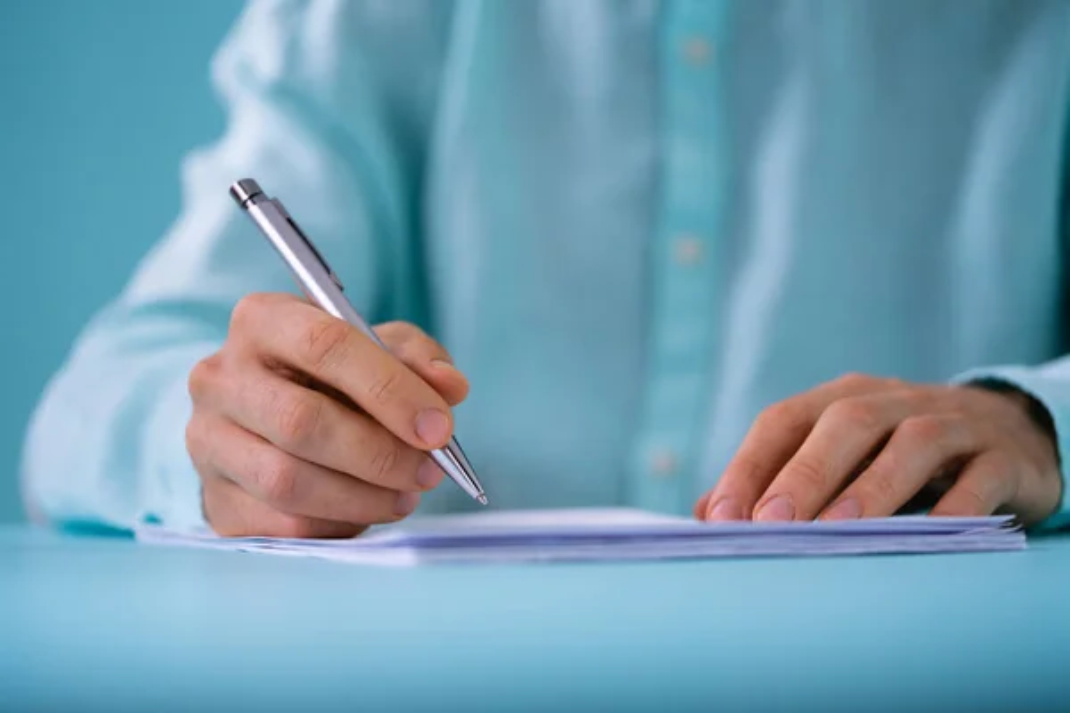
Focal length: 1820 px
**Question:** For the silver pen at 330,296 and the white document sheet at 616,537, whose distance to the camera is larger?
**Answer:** silver pen

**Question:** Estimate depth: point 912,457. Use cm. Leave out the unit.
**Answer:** 66.3

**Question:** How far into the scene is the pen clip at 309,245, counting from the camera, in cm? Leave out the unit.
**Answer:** 67.1

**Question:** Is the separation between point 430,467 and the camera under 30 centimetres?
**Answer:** nope

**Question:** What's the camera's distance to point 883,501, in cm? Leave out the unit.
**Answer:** 64.8

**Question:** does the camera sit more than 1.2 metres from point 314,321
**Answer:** nope

